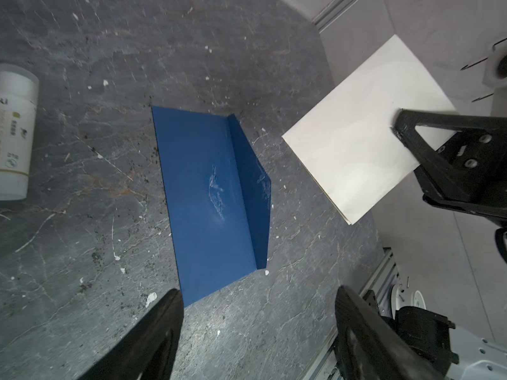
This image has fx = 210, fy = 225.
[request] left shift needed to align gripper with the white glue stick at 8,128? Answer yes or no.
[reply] Yes.
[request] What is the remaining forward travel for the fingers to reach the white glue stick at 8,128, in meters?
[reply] Approx. 0.096 m.
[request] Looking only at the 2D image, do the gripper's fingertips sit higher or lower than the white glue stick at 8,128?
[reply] Lower.
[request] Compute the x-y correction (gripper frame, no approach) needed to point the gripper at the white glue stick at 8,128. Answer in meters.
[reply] Left by 0.183 m, then up by 0.049 m.
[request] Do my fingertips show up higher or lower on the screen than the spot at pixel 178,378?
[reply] Higher.
